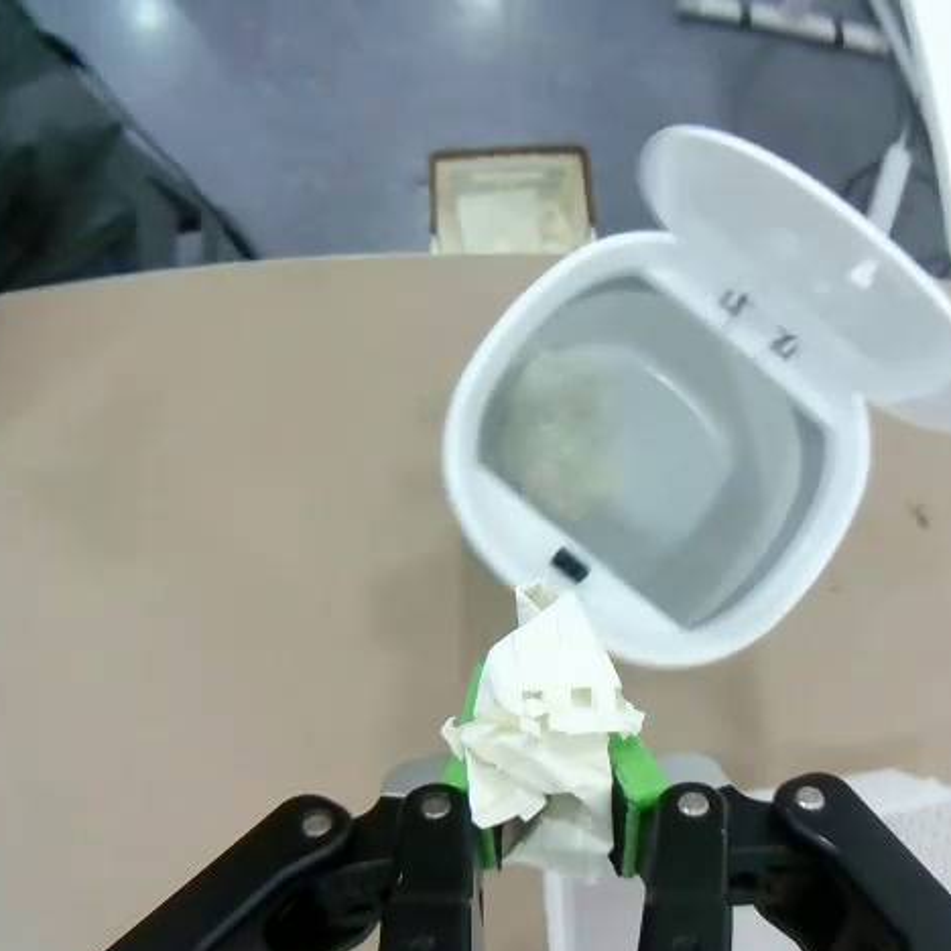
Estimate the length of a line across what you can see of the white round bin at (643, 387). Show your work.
Actual size ≈ 13.2 cm
Edge pixels: (539, 278), (842, 534)
Size in the image = √((842 - 539)² + (534 - 278)²) = 397 px
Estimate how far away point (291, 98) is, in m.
1.26
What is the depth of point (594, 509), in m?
0.35
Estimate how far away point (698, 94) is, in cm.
134.6
